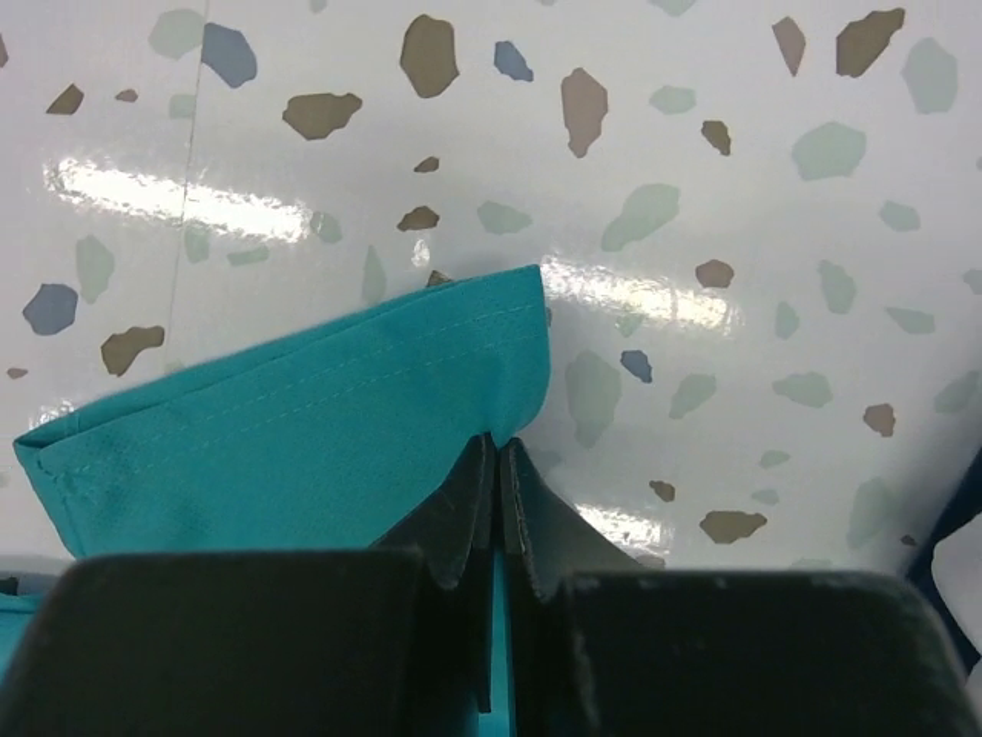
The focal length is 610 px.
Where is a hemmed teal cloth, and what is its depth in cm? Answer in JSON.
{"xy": [298, 441], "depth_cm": 16.5}
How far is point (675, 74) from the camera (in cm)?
15.2
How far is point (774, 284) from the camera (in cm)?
16.3
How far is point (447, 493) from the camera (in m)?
0.103
